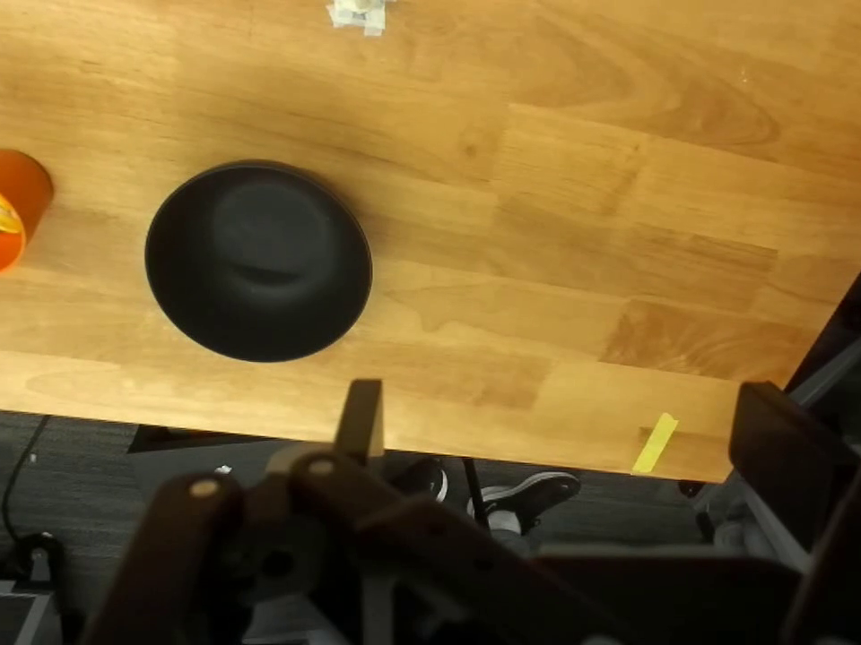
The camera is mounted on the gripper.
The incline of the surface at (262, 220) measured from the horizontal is 2°.
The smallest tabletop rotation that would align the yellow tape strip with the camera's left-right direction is 76°.
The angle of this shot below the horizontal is 57°.
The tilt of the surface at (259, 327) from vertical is 28°.
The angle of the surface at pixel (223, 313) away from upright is 31°.
